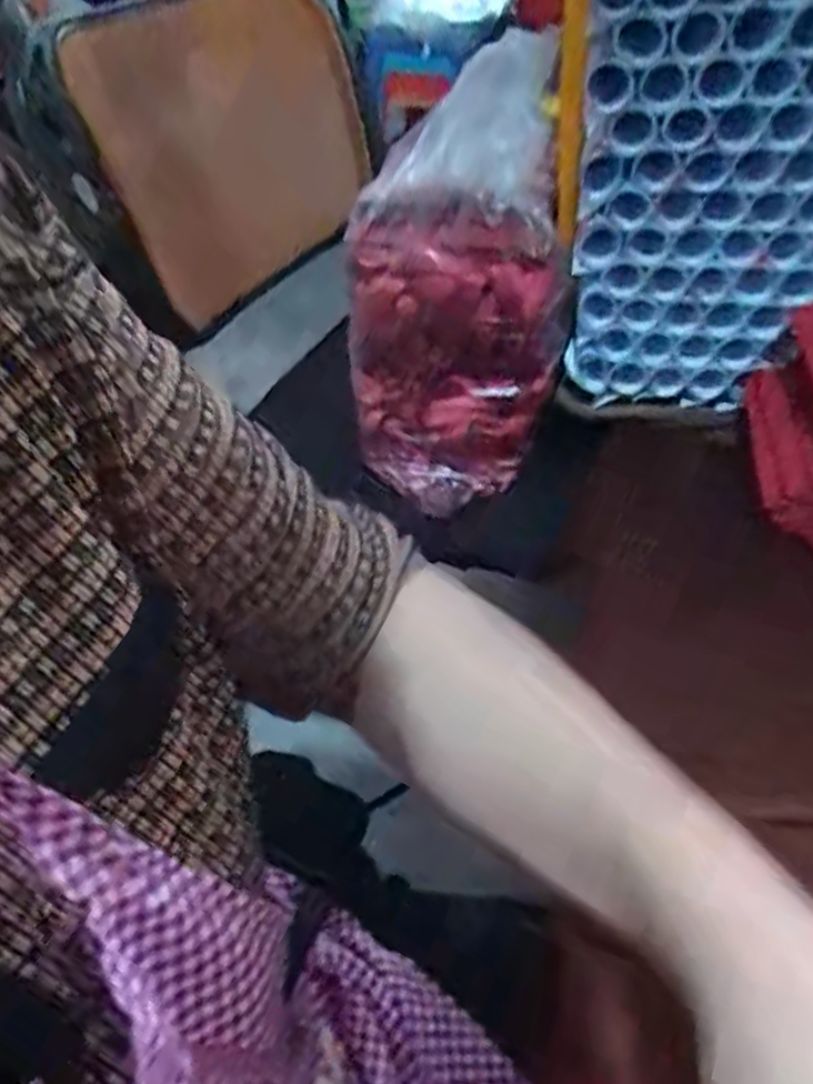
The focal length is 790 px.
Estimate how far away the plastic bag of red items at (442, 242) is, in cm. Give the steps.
Edges: (473, 55), (486, 498)
Physical size ≈ 34.6 cm
Size in the image = √((486 - 473)² + (498 - 55)²) = 443 px
Distance = focal length · physical size / size in the image = 790 · 34.6 / 443 = 61.7 cm
